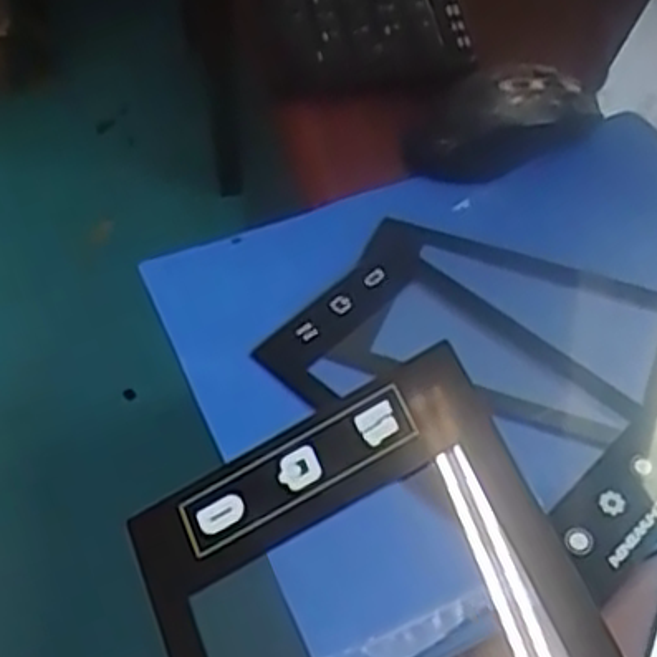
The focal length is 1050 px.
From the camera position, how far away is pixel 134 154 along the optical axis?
1.462 metres

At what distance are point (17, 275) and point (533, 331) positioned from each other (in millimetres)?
1180

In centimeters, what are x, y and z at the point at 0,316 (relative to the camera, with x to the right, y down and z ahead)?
(-49.4, -1.9, 160.4)

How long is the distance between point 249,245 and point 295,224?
0.096 ft

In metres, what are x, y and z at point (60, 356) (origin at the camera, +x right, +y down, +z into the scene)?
(-0.415, 0.042, 1.646)

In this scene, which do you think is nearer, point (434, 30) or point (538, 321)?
point (538, 321)

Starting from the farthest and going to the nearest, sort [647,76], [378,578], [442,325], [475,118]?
[647,76] → [475,118] → [442,325] → [378,578]

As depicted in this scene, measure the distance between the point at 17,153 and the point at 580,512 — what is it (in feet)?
3.954

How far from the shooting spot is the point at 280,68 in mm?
665

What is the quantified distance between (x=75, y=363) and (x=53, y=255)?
0.660ft

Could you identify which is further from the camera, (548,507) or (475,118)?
(475,118)

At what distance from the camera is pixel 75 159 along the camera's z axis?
149.2 cm

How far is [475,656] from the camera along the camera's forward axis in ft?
1.386

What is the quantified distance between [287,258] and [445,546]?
178 millimetres

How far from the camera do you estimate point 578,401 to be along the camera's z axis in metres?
0.485

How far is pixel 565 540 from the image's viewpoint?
0.439 m

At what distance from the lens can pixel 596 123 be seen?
59.7 cm

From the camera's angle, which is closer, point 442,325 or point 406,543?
point 406,543

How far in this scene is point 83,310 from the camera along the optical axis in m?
1.600

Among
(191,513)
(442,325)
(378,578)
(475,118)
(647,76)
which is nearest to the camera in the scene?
(191,513)

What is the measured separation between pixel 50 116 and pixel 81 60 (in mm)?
91

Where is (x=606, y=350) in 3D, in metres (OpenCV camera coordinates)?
(0.136, 0.010, 0.508)

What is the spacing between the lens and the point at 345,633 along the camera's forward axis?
16.75 inches
